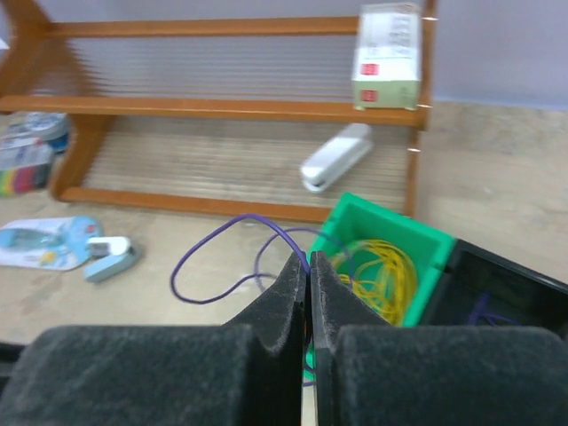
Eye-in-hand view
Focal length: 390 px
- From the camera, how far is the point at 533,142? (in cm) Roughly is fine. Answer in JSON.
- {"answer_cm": 48}
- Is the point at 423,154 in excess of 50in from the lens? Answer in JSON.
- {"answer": false}
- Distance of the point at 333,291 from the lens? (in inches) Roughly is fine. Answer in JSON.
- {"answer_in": 4}
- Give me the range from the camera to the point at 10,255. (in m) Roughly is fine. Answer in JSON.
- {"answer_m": 0.55}
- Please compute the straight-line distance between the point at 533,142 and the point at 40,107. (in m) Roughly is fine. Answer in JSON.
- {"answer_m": 0.60}
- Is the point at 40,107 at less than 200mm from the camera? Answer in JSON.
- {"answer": false}
